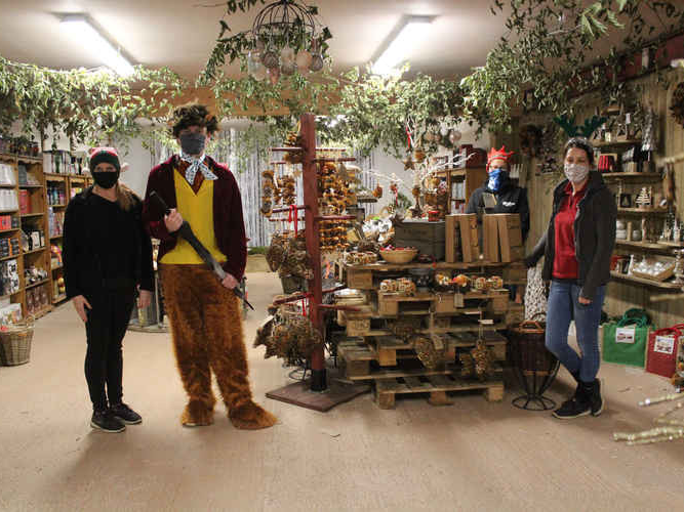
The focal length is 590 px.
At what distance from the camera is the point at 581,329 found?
11.2 feet

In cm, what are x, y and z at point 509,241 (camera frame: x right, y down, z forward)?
(111, -10, 392)

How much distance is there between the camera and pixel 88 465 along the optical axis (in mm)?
3033

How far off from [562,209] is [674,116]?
1.90 metres

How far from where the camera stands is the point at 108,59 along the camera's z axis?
572cm

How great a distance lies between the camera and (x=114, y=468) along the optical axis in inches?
118

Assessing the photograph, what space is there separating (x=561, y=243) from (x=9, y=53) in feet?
17.7

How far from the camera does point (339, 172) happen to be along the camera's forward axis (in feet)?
13.4

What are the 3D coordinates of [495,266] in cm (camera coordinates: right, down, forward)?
(104, 7, 401)

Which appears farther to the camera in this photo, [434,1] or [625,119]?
[625,119]

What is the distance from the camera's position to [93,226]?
10.8 feet

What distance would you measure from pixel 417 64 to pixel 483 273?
3.35 metres

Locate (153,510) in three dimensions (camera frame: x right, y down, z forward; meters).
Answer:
(-0.82, 1.11, 2.59)

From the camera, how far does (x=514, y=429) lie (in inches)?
133

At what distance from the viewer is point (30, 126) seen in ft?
19.4

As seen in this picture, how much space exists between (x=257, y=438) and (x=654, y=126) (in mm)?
4220

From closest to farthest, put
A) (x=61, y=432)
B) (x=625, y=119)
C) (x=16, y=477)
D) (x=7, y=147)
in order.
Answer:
1. (x=16, y=477)
2. (x=61, y=432)
3. (x=625, y=119)
4. (x=7, y=147)

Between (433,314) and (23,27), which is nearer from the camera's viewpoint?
(433,314)

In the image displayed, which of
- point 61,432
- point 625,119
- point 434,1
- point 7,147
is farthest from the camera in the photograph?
point 7,147

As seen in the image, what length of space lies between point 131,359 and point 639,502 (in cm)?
386

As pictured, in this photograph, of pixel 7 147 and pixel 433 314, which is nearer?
pixel 433 314

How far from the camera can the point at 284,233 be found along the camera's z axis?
4.07 metres

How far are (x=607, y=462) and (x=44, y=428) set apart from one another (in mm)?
3141
